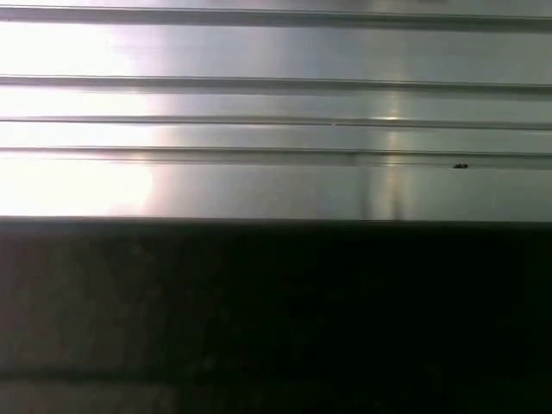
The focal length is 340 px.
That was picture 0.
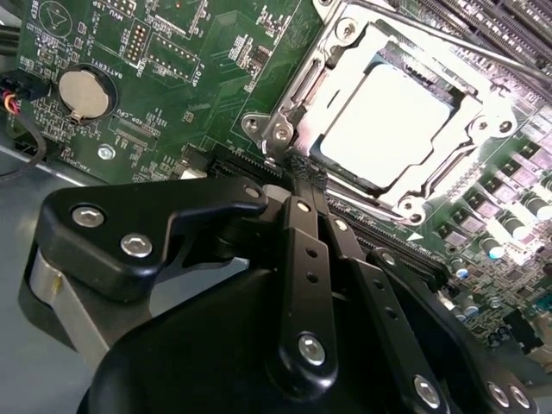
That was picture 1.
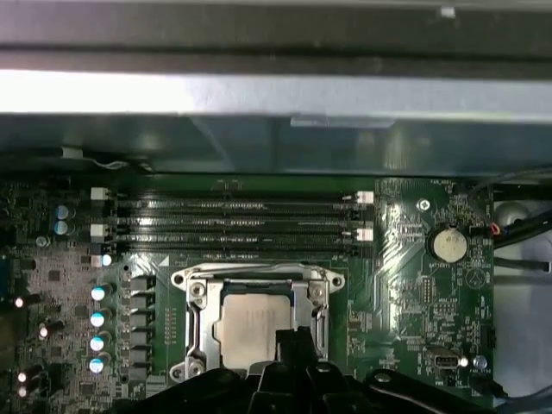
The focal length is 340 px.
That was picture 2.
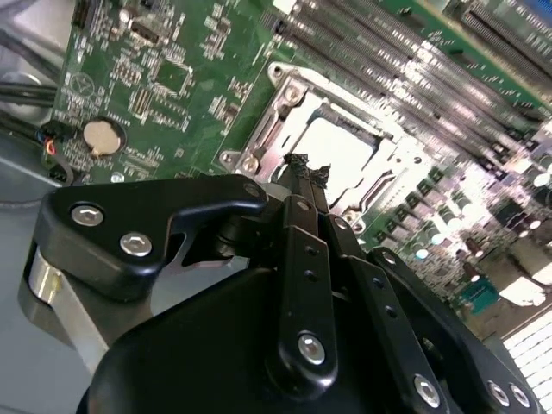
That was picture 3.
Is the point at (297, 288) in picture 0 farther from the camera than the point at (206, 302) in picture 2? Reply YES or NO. NO
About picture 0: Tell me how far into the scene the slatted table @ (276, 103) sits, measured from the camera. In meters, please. 0.196 m
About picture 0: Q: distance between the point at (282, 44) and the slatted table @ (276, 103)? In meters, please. 0.034 m
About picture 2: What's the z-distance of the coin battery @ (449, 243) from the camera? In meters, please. 0.200 m
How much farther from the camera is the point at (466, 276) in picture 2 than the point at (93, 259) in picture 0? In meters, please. 0.052 m
